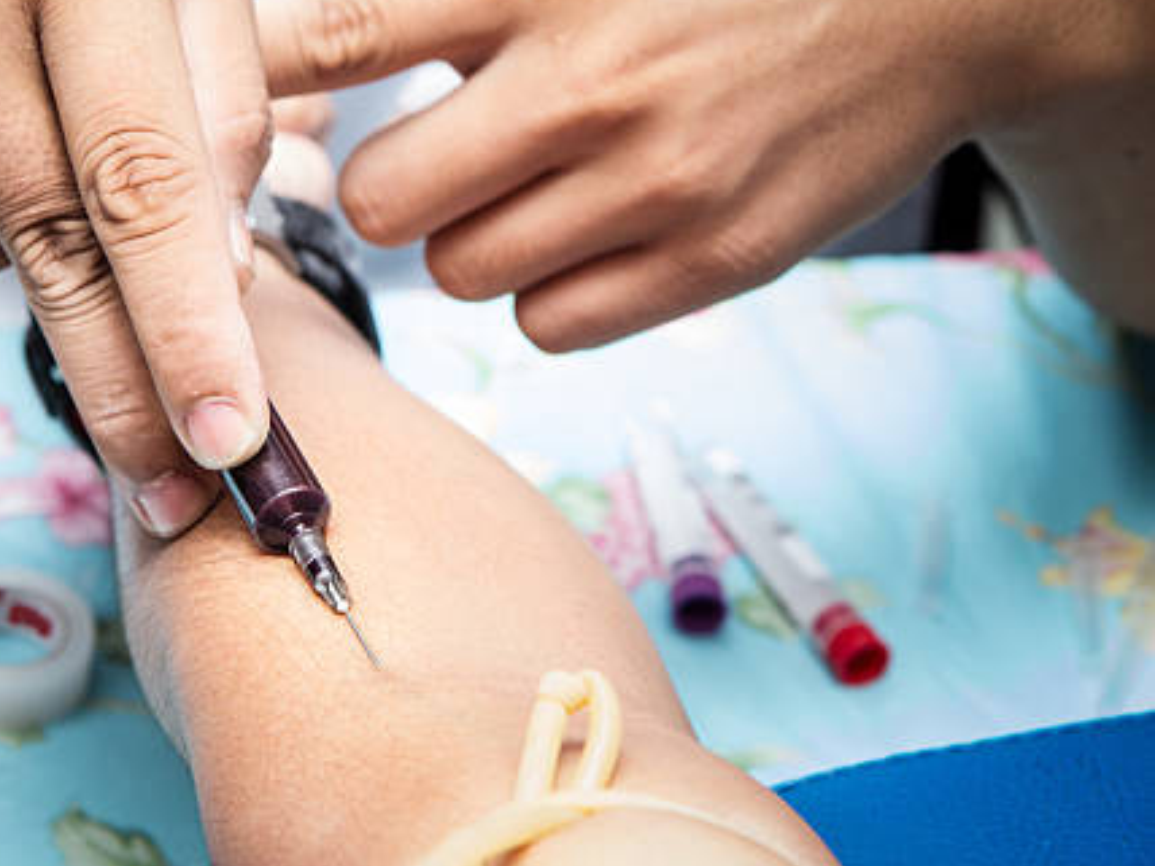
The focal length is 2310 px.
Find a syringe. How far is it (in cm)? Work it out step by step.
Pixel: (292, 516)
Endpoints: (271, 408), (376, 667)
Apparent span = √((376 − 271)² + (667 − 408)²) = 279 px
Real span ≈ 5.3 cm
Distance = focal length × real span ÷ apparent span = 2310 × 5.3 ÷ 279 = 43.9 cm
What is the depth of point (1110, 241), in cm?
58.6
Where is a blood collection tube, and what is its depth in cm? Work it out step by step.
Pixel: (792, 573)
Endpoints: (708, 454), (875, 678)
Apparent span = √((875 − 708)² + (678 − 454)²) = 279 px
Real span ≈ 6.8 cm
Distance = focal length × real span ÷ apparent span = 2310 × 6.8 ÷ 279 = 56.3 cm
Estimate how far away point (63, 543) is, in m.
0.57
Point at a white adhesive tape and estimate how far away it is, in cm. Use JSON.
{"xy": [1, 616], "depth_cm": 53.5}
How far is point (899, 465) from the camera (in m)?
0.61
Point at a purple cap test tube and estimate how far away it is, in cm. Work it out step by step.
Pixel: (678, 532)
Endpoints: (646, 430), (708, 632)
Apparent span = √((708 − 646)² + (632 − 430)²) = 211 px
Real span ≈ 5.2 cm
Distance = focal length × real span ÷ apparent span = 2310 × 5.2 ÷ 211 = 56.9 cm
